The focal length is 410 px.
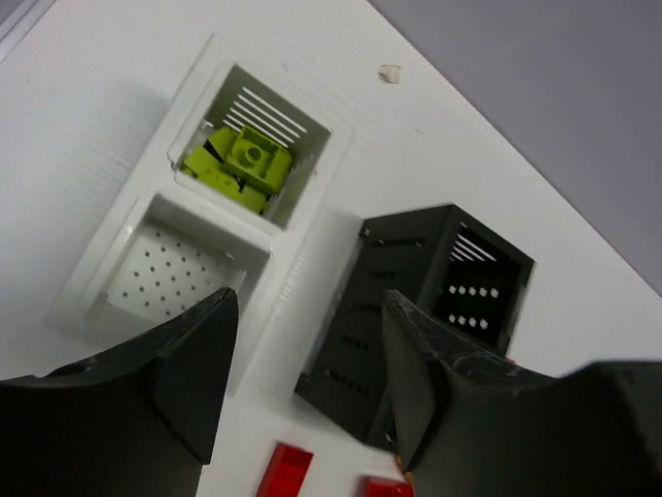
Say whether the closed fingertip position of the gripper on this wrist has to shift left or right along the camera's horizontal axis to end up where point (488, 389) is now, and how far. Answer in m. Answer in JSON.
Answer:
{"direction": "right", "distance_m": 0.028}

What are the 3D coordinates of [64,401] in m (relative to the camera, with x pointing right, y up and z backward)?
(-0.034, -0.019, -0.052)

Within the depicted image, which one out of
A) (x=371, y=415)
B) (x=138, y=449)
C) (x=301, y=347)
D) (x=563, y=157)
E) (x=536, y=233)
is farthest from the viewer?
(x=536, y=233)

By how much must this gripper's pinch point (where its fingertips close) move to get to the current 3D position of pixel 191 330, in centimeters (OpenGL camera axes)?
(-2.7, -0.3, 4.8)

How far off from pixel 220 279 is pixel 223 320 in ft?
0.72

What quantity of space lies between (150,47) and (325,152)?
7.95 inches

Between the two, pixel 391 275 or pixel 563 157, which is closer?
pixel 391 275

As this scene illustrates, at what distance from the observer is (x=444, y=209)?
31.8 cm

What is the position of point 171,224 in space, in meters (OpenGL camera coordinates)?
(-0.114, 0.021, -0.303)

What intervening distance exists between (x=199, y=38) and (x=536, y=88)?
0.35m

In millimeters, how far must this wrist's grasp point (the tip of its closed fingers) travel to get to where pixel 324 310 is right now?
261

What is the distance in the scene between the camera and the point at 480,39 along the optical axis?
0.42 m

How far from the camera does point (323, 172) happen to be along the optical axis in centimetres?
26.6

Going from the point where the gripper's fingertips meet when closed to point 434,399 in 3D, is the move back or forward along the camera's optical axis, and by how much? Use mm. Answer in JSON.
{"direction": "back", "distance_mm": 70}

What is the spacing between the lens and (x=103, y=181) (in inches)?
12.87

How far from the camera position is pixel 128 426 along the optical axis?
0.227 feet

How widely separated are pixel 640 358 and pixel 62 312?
0.79 metres

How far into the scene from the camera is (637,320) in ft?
2.12

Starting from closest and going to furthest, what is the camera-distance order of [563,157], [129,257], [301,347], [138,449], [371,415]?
1. [138,449]
2. [371,415]
3. [129,257]
4. [301,347]
5. [563,157]

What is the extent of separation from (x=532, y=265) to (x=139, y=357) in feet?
1.13

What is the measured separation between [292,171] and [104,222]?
143mm

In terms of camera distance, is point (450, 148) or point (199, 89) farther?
point (450, 148)

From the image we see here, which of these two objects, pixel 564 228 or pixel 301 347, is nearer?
pixel 301 347

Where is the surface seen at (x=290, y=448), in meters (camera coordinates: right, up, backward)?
(-0.030, -0.178, -0.367)

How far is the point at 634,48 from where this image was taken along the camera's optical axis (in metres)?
0.36

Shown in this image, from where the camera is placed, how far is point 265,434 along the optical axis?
378mm

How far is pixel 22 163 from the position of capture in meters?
0.30
